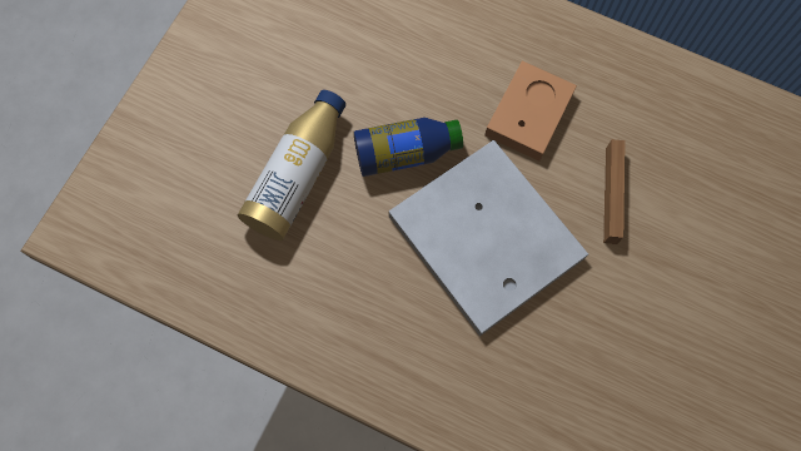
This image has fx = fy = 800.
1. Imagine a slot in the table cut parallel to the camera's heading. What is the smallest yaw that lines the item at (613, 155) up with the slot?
3 deg.
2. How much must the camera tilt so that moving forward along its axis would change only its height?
19 deg.
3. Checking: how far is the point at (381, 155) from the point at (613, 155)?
9.3 in.
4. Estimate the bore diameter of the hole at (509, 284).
0.5 in.
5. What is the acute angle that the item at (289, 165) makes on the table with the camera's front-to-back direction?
22 deg.
